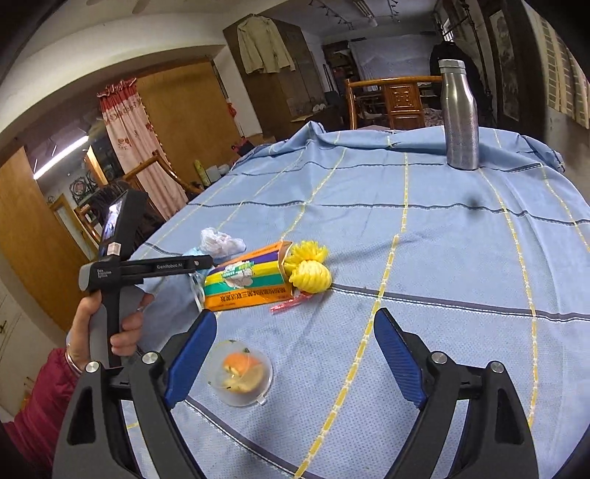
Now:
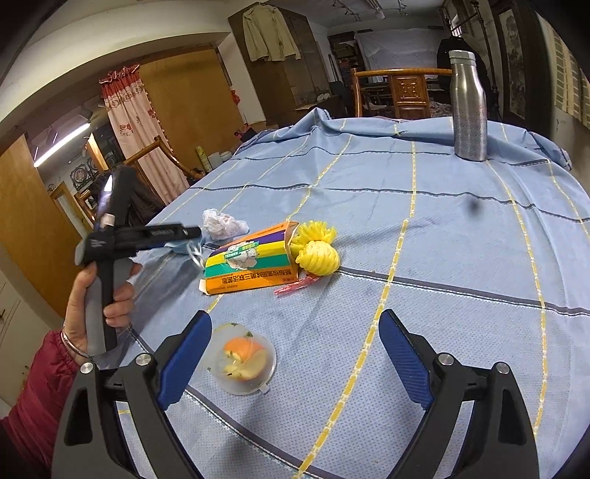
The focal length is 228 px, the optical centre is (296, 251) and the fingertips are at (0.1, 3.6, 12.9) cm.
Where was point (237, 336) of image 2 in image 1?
[235, 352]
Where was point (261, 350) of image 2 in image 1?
[258, 365]
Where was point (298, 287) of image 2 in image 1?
[292, 304]
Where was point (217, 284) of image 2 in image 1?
[216, 302]
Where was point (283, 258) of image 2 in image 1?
[277, 277]
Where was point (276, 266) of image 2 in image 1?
[271, 285]
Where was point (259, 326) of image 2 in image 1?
[256, 341]
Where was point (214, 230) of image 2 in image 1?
[211, 250]
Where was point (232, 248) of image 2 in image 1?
[229, 267]
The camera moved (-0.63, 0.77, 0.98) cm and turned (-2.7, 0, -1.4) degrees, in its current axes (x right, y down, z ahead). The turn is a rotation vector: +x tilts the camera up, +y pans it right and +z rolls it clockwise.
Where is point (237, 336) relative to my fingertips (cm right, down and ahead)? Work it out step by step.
In image 1: (235, 352)
Lens distortion: small
With the camera's turn undone = (235, 352) rotated by (2.7, 0, 1.4) degrees = (234, 338)
Disparity in x = 234 − 237 = -3 px, too small to triangulate
Estimated depth ≈ 16.2 cm
Right of the camera ≈ -4.6 cm
Down from the camera ≈ 6.6 cm
From the fingertips = (right, down, depth) − fingertips = (-4.6, 6.6, 16.2) − (0.1, 3.6, 12.9) = (-4.7, 3.0, 3.3) cm
Between the fingers? no
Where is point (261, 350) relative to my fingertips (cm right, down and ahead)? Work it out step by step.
In image 1: (258, 365)
Lens distortion: too large to triangulate
Estimated depth ≈ 15.1 cm
Right of the camera ≈ -2.5 cm
Down from the camera ≈ 7.2 cm
From the fingertips = (right, down, depth) − fingertips = (-2.5, 7.2, 15.1) − (0.1, 3.6, 12.9) = (-2.6, 3.6, 2.2) cm
Between the fingers? no
